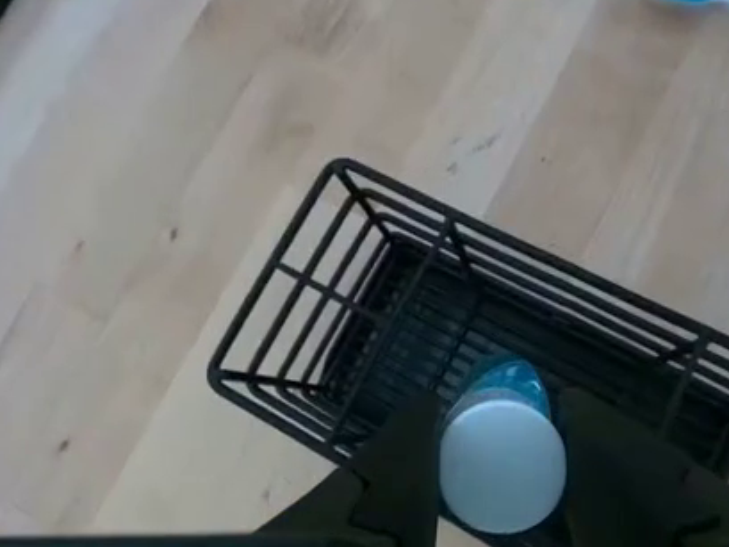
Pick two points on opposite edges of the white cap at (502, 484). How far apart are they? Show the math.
Actual size ≈ 2.2 cm
Opposite edges: (502, 400), (502, 533)
Size in the image = 533 − 400 = 133 px
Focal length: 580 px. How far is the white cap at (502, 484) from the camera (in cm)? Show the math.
Distance = focal length × actual size / size in the image = 580 × 2.2 / 133 = 9.6 cm
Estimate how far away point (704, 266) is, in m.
0.240
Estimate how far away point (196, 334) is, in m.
0.269
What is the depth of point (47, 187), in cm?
29.7
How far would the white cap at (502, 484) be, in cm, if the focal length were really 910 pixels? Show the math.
Distance = focal length × actual size / size in the image = 910 × 2.2 / 133 = 15.1 cm
